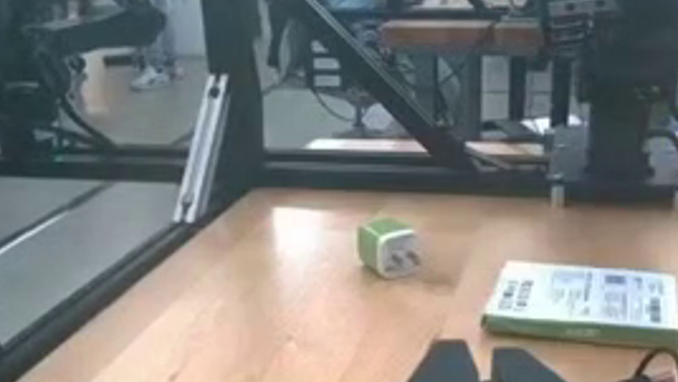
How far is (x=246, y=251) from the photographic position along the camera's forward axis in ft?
2.17

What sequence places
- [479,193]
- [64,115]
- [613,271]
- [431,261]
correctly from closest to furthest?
[613,271] < [431,261] < [479,193] < [64,115]

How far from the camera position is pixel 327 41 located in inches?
30.22

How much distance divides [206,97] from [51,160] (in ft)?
0.69

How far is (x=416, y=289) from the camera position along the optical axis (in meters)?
0.57

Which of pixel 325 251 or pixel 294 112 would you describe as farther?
pixel 294 112

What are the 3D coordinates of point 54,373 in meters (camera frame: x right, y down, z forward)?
(-0.164, 0.107, 0.497)

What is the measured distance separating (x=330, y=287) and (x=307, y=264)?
49mm

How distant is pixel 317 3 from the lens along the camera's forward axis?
775mm

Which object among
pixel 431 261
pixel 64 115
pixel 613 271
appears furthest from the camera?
pixel 64 115

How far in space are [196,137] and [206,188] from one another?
51mm

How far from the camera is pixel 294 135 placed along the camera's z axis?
2.990 feet

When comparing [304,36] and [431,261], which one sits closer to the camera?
[431,261]

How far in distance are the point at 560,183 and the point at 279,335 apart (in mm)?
322

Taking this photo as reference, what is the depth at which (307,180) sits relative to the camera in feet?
2.68

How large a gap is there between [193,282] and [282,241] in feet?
0.31

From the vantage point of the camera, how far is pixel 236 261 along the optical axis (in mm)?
644

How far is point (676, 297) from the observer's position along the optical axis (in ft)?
1.64

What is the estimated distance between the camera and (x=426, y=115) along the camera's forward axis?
30.40 inches

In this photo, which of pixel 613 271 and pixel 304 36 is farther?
pixel 304 36

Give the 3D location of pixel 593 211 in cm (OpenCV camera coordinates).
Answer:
(22.2, 1.8, 70.2)

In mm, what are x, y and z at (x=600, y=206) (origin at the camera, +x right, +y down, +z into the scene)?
(233, 13, 715)

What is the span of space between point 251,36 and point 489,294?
35.9cm
